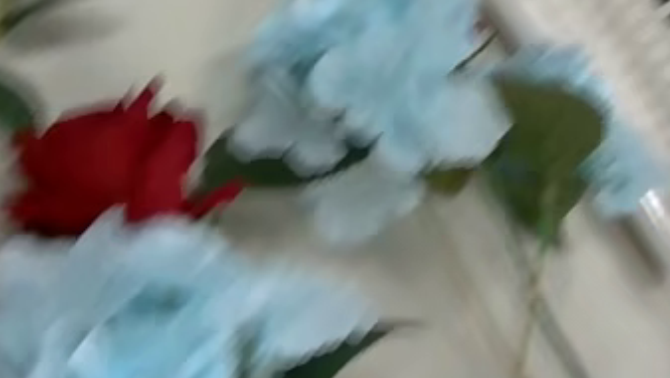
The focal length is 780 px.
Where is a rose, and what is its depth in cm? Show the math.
Location: (70, 176)
Opposite edges: (6, 211), (199, 143)
Size in pixels = √((199 − 6)² + (211 − 143)²) = 205 px
Actual size ≈ 7.8 cm
Distance = focal length × actual size ÷ size in pixels = 780 × 7.8 ÷ 205 = 29.7 cm
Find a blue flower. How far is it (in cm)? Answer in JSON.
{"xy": [116, 361], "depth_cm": 23.3}
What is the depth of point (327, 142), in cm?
36.3
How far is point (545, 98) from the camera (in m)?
0.476
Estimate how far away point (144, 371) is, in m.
0.237
